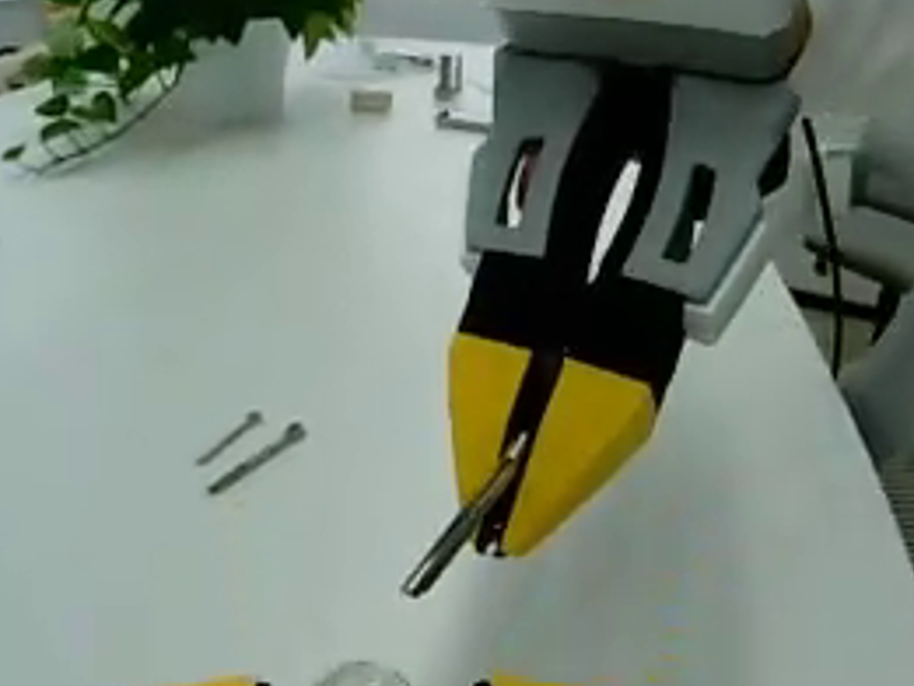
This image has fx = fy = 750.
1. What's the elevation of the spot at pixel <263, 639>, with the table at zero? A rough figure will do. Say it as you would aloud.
zero centimetres
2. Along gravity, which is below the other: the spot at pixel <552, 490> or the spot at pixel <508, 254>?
the spot at pixel <552, 490>
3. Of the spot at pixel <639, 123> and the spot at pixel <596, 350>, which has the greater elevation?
the spot at pixel <639, 123>
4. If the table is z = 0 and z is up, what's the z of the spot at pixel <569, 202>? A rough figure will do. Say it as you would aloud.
thirteen centimetres
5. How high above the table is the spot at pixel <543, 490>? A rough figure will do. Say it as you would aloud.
eight centimetres
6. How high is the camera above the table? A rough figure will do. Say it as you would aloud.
eighteen centimetres
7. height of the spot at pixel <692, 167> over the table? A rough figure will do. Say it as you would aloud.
fourteen centimetres
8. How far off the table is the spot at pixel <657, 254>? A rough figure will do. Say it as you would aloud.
twelve centimetres
